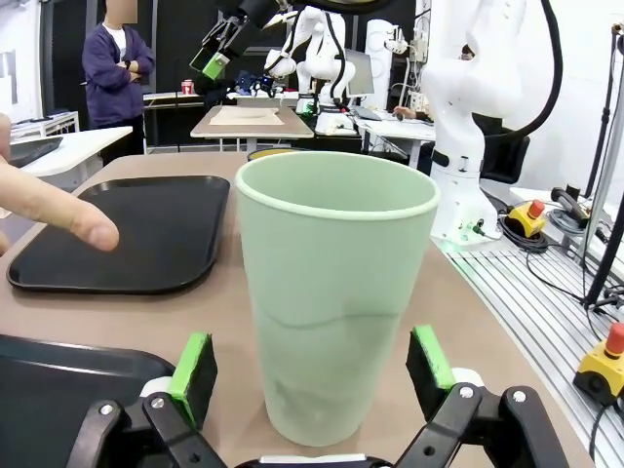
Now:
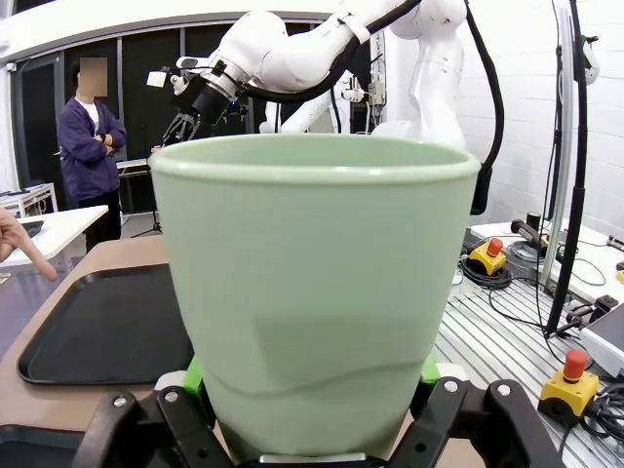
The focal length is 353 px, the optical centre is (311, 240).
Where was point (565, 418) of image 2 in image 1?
[600, 397]
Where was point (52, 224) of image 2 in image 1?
[70, 142]
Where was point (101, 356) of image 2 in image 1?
[104, 263]
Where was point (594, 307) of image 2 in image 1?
out of view
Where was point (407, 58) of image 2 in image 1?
[454, 18]
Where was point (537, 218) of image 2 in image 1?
[577, 192]
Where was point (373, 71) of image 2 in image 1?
[417, 28]
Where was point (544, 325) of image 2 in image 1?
[583, 296]
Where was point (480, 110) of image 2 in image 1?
[522, 81]
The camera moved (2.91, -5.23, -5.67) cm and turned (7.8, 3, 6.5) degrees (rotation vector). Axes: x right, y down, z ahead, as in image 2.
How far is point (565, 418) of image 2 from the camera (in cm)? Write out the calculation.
Same point in image 1: (600, 397)
Lens distortion: too large to triangulate
Depth by eye ≈ 38.8 cm
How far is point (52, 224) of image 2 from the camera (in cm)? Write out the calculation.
Same point in image 1: (70, 142)
Lens distortion: too large to triangulate
Depth by eye ≈ 102.6 cm
